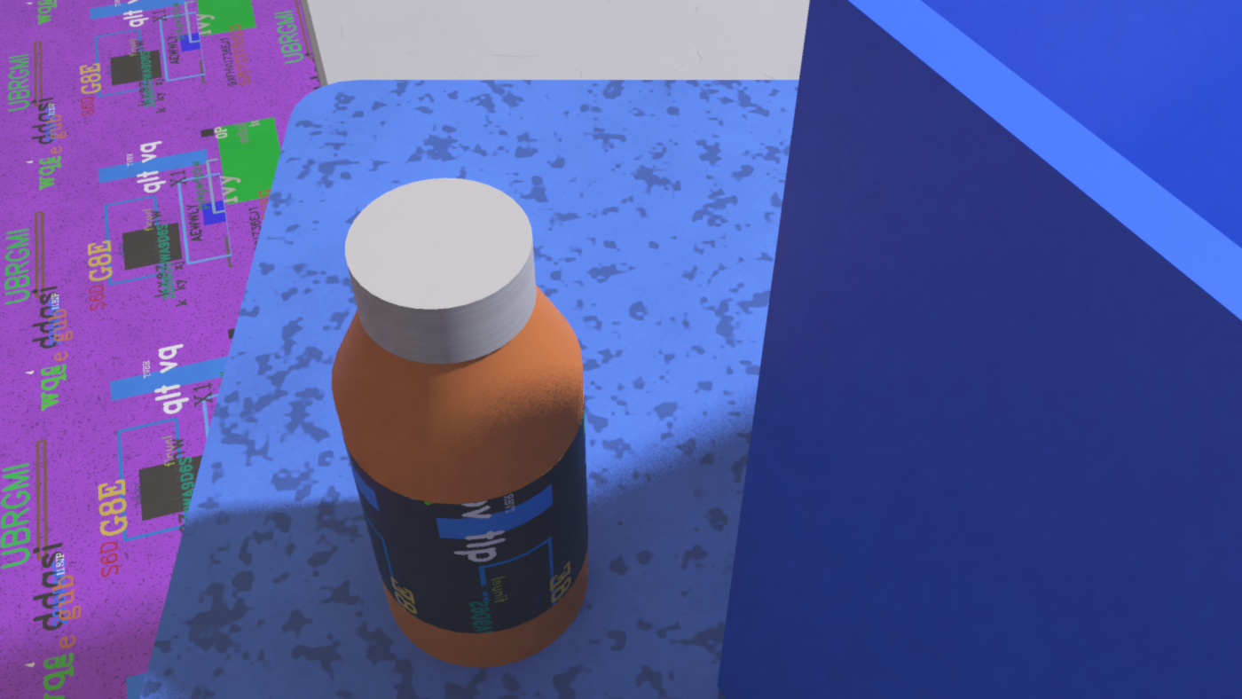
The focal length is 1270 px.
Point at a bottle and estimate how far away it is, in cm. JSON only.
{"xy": [464, 423], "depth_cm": 21.0}
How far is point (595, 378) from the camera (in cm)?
32.0
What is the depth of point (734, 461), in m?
0.303
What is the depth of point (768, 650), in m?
0.230
